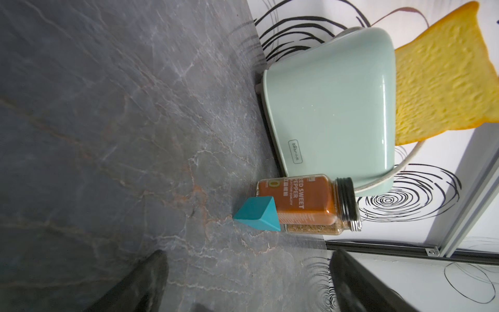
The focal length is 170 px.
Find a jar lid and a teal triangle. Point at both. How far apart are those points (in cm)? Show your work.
Jar lid: at (350, 213), depth ≈ 16.8 cm
Teal triangle: at (257, 213), depth ≈ 16.2 cm
Difference across the image ≈ 9.0 cm
Depth difference = 16.8 − 16.2 = 0.6 cm
Total distance = √(difference across the image² + depth difference²) = √(9.0² + 0.6²) = 9.0 cm
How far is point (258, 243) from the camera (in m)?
0.210
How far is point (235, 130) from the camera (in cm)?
19.2
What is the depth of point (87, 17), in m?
0.082
